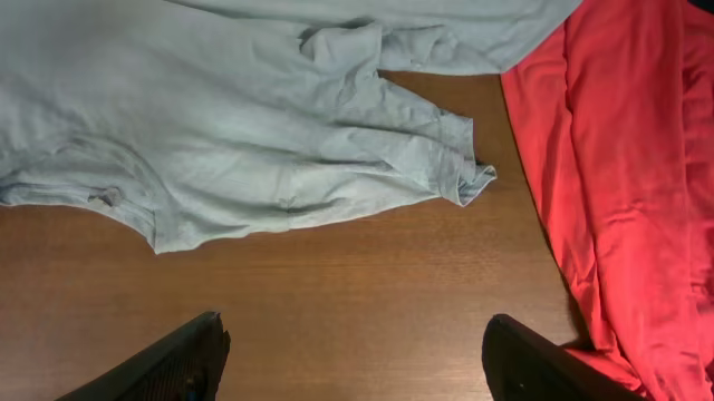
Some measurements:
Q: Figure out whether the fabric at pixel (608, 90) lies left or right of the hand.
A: To line up with the fabric at pixel (608, 90), the gripper must shift right.
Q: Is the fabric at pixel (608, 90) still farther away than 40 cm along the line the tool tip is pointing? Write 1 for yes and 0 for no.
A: 0
